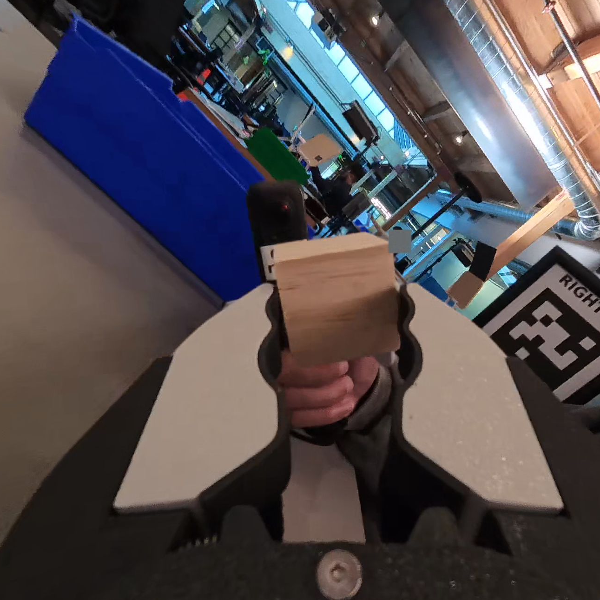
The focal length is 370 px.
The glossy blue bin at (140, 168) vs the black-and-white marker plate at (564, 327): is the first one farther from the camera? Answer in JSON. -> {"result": false}
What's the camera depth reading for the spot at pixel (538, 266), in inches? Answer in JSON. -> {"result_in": 27.3}
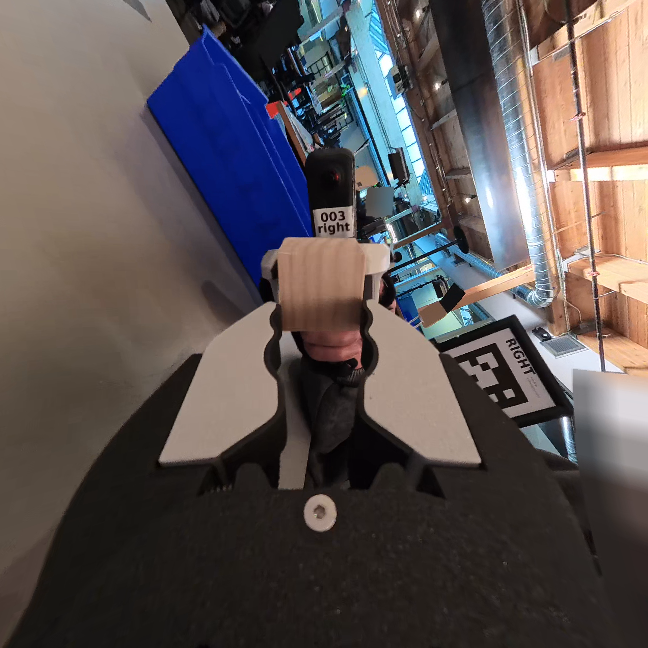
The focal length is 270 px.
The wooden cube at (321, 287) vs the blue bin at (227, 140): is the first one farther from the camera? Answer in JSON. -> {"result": false}
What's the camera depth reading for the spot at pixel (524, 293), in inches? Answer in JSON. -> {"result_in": 164.1}
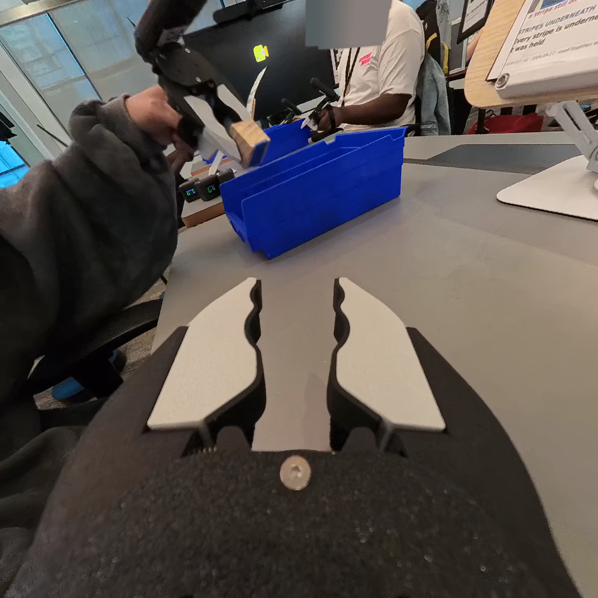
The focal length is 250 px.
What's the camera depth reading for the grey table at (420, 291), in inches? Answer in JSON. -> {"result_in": 9.8}
